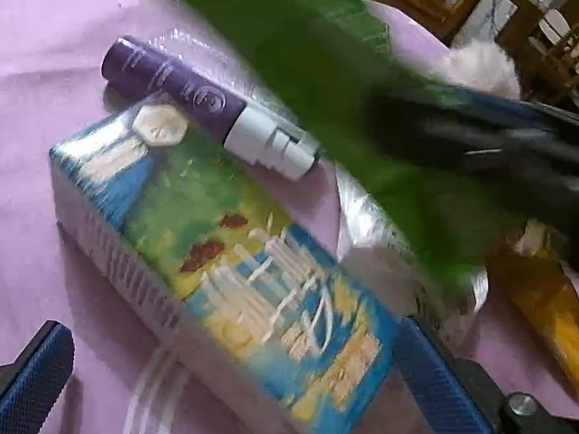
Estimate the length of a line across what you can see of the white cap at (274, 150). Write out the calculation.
Physical size ≈ 3.8 cm
Endpoints: (235, 123), (305, 172)
Size in pixels = √((305 - 235)² + (172 - 123)²) = 85 px
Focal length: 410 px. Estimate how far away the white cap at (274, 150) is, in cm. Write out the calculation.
Distance = focal length × physical size / size in pixels = 410 × 3.8 / 85 = 18.3 cm
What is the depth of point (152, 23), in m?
0.24
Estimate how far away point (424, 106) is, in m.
0.10
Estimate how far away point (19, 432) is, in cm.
7.5
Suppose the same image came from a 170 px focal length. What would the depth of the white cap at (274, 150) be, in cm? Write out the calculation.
Distance = focal length × physical size / size in pixels = 170 × 3.8 / 85 = 7.6 cm
